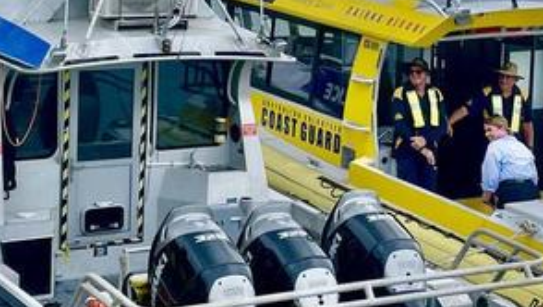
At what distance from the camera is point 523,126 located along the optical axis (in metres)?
12.6

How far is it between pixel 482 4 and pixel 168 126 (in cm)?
309

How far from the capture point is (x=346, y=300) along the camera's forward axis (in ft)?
31.4

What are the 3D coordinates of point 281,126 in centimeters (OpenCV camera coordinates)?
(9, -24, 1408)

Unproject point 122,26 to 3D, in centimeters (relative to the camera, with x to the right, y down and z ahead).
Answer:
(-97, -83, 1039)

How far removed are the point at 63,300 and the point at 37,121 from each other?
117 cm

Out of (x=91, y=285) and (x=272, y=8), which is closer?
(x=91, y=285)

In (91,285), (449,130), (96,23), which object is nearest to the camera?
(91,285)

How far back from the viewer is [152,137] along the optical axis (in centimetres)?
1073

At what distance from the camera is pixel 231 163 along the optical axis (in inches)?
432

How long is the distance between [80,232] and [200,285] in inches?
77.5

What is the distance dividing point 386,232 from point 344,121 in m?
3.36

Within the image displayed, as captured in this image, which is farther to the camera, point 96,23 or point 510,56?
point 510,56

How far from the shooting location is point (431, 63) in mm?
12862

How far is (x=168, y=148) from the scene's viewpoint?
1086 cm

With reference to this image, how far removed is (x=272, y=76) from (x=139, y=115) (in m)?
3.86

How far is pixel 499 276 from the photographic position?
395 inches

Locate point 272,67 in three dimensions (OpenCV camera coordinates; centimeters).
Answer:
(1, -78, 1432)

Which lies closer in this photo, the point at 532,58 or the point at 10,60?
the point at 10,60

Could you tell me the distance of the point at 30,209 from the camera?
10.4 meters

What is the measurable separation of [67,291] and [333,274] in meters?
2.11

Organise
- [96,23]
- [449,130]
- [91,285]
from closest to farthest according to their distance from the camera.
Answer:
1. [91,285]
2. [96,23]
3. [449,130]

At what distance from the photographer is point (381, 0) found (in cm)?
1295
